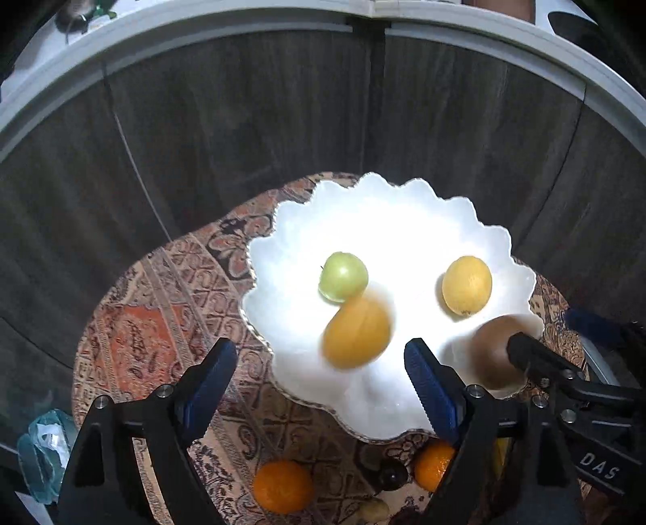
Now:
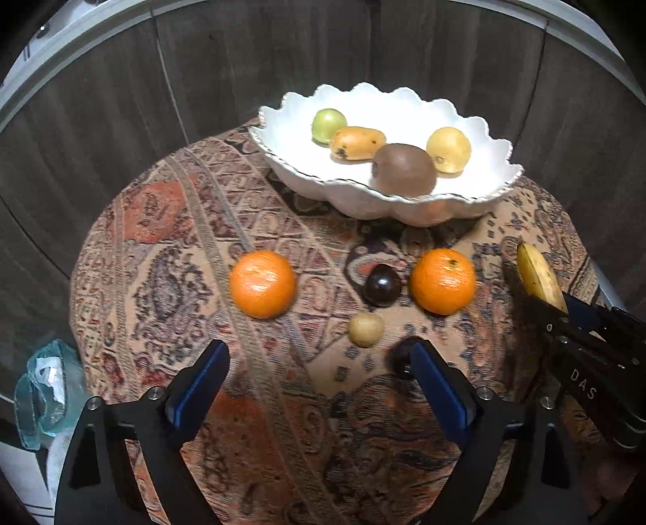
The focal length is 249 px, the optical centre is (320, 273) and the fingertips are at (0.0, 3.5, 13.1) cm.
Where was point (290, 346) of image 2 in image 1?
[313, 520]
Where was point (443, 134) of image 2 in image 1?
[465, 271]
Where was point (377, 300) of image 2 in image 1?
[384, 490]
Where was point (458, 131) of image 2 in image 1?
[482, 263]
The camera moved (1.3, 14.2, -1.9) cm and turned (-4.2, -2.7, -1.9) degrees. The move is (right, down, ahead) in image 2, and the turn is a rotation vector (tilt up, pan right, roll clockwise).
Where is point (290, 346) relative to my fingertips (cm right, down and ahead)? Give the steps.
In image 1: (313, 520)
Lens distortion: too large to triangulate
Depth by eye: about 15.7 cm
Right of the camera = (x - centre x) * depth / focal length = (290 - 320) * 15.7 / 249 = -1.9 cm
Down from the camera = (y - centre y) * depth / focal length = (346 - 273) * 15.7 / 249 = 4.6 cm
Offset = (right, down, depth) - fingertips = (-1.9, 4.6, 15.7) - (0.0, 3.5, 13.1) = (-1.9, 1.1, 2.6) cm
Would the fingertips close on that exact spot? no
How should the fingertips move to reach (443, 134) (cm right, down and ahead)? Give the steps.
In image 1: (465, 271)
Lens distortion: too large to triangulate
Depth by eye: about 21.4 cm
Right of the camera: about 13.3 cm
Down from the camera: about -15.1 cm
Offset = (right, down, depth) - fingertips = (13.3, -15.1, 21.4) - (0.0, 3.5, 13.1) = (13.3, -18.6, 8.3) cm
Would the fingertips close on that exact spot? no
